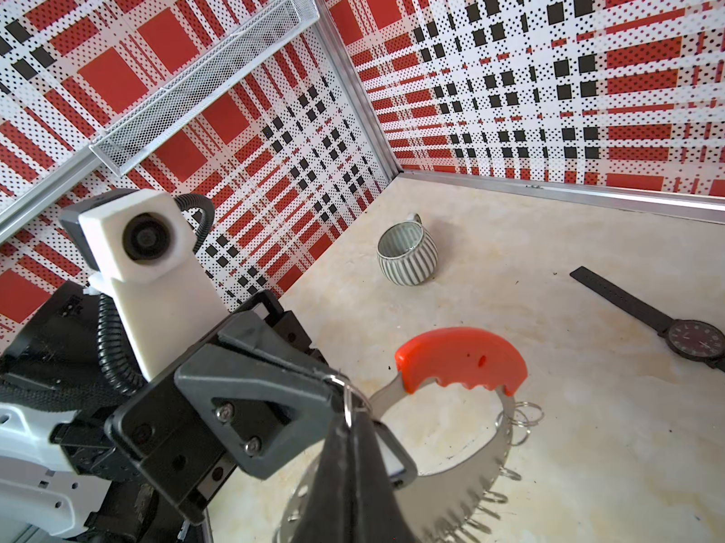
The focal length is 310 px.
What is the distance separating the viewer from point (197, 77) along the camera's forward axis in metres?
0.530

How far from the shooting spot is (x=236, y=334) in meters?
0.146

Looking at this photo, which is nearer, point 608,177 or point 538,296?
point 538,296

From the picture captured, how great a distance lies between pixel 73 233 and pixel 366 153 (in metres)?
0.770

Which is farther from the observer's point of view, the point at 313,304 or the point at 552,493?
the point at 313,304

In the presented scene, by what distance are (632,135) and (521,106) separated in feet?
0.519

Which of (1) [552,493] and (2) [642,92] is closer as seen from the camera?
(1) [552,493]

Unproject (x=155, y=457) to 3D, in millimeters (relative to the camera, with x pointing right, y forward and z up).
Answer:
(-89, 129, -75)

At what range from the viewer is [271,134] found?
0.667 metres

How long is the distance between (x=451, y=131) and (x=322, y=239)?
0.396m

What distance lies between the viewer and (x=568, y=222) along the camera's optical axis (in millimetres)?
473

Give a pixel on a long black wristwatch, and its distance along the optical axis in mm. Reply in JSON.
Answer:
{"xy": [696, 340], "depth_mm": 312}

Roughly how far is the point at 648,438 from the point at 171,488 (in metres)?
0.382

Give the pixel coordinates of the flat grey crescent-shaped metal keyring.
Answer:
[465, 489]

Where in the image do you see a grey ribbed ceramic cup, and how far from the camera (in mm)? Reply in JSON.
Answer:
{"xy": [408, 256], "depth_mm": 489}

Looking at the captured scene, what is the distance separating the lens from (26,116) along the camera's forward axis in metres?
0.448

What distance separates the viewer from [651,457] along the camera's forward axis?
0.926 feet

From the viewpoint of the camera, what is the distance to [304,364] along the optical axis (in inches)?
4.82

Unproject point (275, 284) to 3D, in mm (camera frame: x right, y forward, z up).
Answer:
(-227, 781, -31)

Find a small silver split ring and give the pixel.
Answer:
[348,405]

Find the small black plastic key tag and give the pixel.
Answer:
(397, 459)

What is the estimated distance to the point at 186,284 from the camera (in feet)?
0.496
